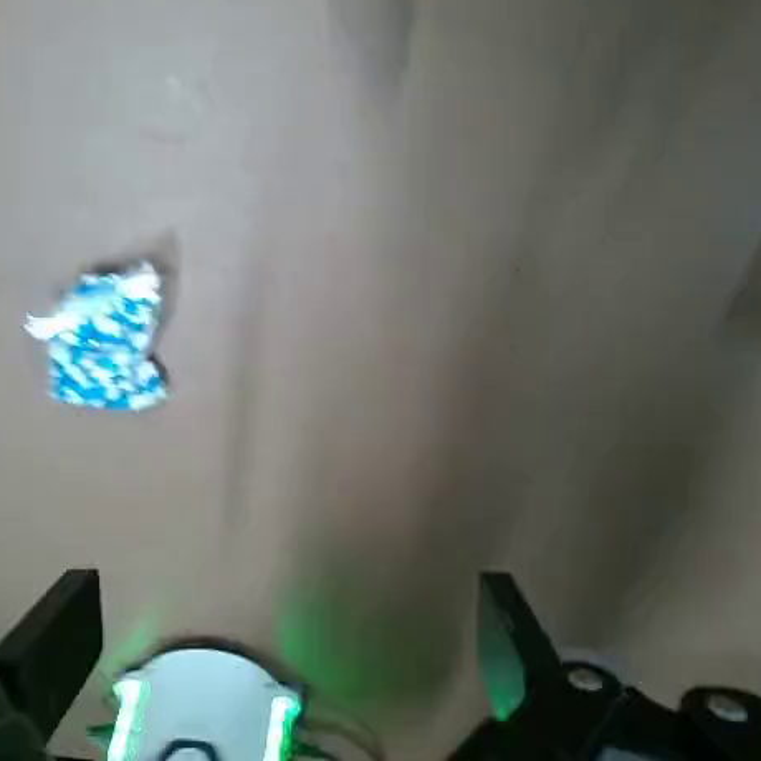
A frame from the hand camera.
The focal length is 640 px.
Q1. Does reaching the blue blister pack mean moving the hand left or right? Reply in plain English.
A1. Left!

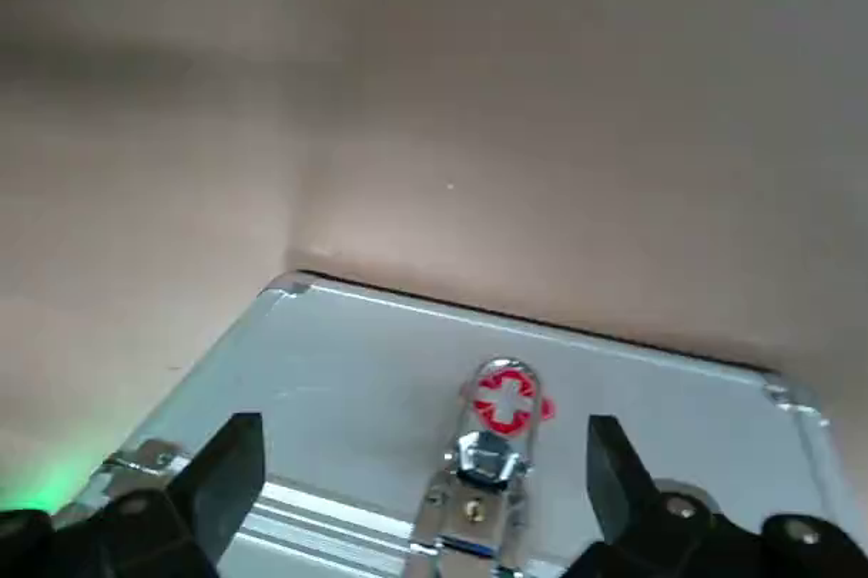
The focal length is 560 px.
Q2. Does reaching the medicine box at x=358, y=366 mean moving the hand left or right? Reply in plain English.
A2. Left!

